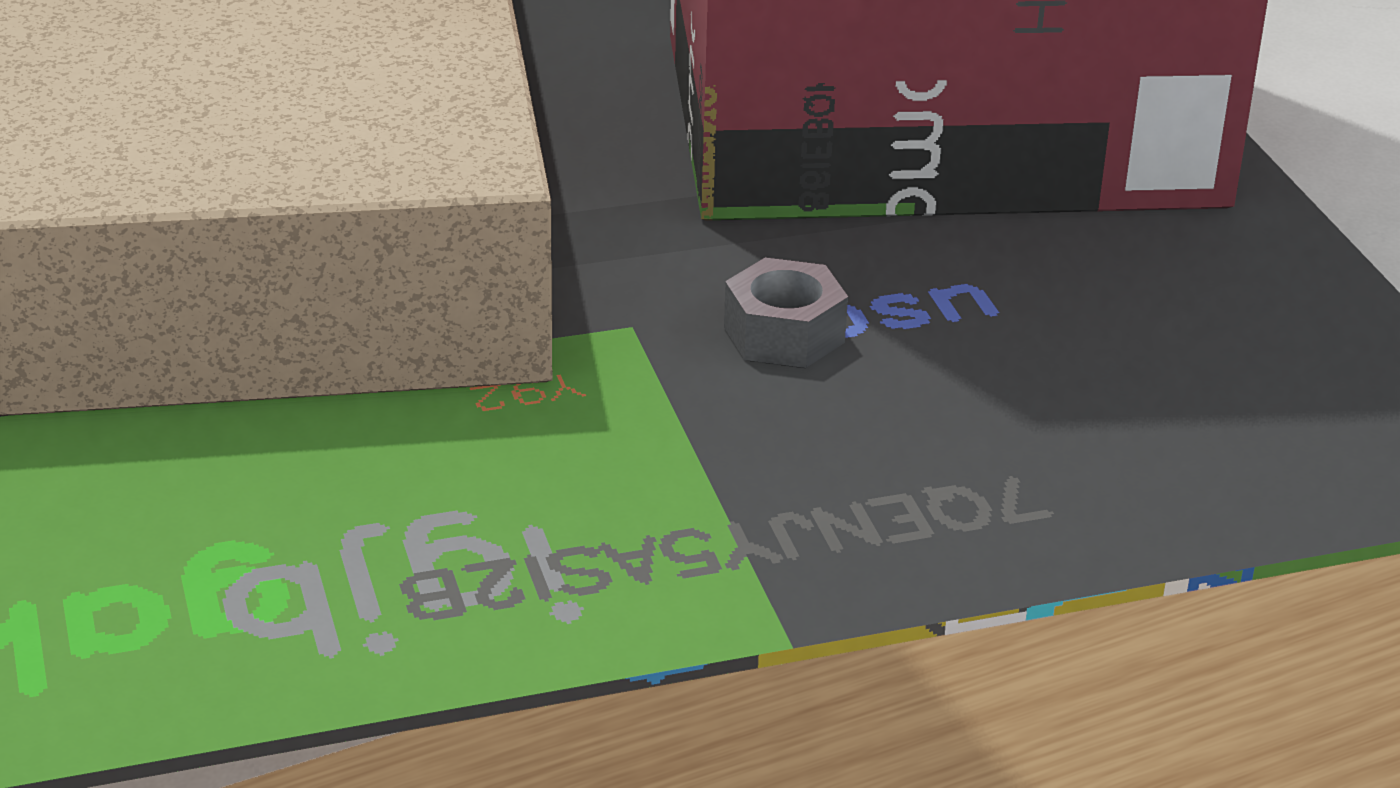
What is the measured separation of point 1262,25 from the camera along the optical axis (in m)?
0.405

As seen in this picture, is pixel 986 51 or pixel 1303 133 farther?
pixel 1303 133

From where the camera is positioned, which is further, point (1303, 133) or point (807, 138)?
point (1303, 133)

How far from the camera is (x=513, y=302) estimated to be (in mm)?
369

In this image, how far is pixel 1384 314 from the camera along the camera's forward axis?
400mm

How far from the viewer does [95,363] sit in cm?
36.5

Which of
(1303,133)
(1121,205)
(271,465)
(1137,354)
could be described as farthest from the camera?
(1303,133)

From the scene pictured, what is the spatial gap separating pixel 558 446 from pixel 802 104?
0.076m

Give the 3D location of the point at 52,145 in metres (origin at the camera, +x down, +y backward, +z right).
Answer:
(-0.035, -0.368, -0.092)

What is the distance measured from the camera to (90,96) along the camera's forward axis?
0.380 meters

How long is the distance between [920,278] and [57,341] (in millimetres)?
132

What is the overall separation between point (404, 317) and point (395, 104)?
1.35 inches

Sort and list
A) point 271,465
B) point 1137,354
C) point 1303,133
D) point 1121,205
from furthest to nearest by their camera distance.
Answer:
point 1303,133, point 1121,205, point 1137,354, point 271,465

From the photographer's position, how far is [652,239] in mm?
412

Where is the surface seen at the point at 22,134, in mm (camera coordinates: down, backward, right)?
(-37, -370, -97)

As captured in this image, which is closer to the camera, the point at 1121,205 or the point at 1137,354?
the point at 1137,354

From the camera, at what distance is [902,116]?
409 millimetres

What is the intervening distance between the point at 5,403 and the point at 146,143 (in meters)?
0.042

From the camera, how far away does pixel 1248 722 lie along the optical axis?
174.3 centimetres

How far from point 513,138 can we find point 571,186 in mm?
53

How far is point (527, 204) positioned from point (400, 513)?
46 mm

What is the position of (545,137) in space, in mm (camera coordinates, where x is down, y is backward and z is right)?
(-43, -439, -26)

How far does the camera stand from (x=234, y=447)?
0.363m
